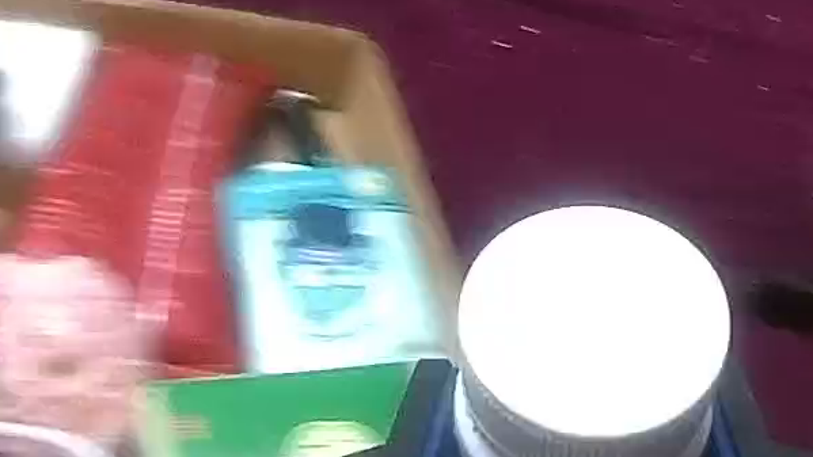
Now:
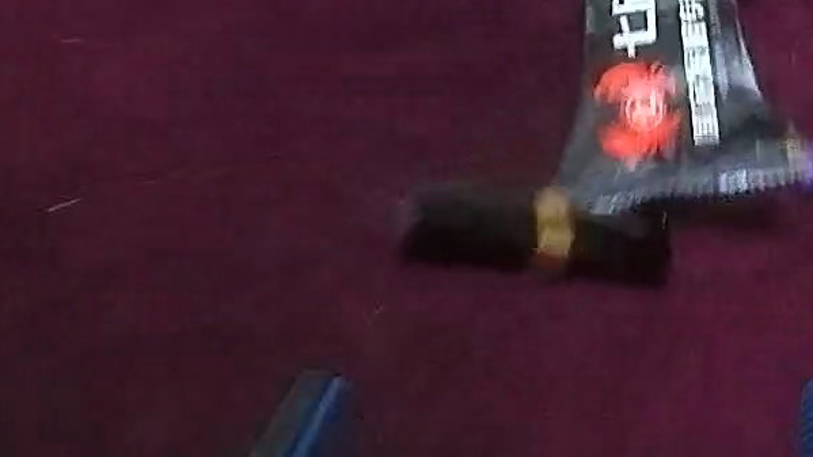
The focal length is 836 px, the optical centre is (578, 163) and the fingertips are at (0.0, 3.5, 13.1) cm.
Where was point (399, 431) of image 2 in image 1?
[747, 405]
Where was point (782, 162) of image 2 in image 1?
out of view
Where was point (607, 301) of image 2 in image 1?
out of view
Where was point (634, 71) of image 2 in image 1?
out of view
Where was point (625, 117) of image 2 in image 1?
out of view
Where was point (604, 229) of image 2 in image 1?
out of view
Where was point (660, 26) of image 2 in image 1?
out of view
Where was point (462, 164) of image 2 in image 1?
[770, 270]
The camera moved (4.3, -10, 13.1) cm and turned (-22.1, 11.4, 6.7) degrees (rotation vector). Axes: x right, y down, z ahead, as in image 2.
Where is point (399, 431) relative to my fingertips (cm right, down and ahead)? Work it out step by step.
In image 1: (747, 405)
Lens distortion: large, but it mostly cancels out here
Without the rotation = (747, 405) rotated by (22.1, -11.4, -6.7) degrees = (581, 63)
Parallax in y = 63 - 431 = -368 px
Pixels from centre = 63 - 163 = -100 px
Depth = (focal length · move down - pixels from centre · move ahead) / parallax = (836 · (-10) - (-100) · 13.1) / (-368) = (-8360 - (-1310)) / (-368) = -7050 / (-368) = 19.2 cm
Right of the camera ≈ -4.3 cm
Down from the camera ≈ 6.5 cm
Offset = (right, down, depth) - fingertips = (-4.3, 6.5, 19.2) - (0.0, 3.5, 13.1) = (-4.3, 3.0, 6.1) cm
Between the fingers? no
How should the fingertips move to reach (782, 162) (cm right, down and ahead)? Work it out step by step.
In image 1: out of view, so can't triangulate
Depth ≈ 23.2 cm
Right of the camera = (x - centre x) · depth / focal length = (782 - 578) · 23.2 / 836 = 5.7 cm
Down from the camera = (y - centre y) · depth / focal length = (162 - 163) · 23.2 / 836 = 0.0 cm
Offset = (right, down, depth) - fingertips = (5.7, 0.0, 23.2) - (0.0, 3.5, 13.1) = (5.7, -3.5, 10.1) cm
Between the fingers? no
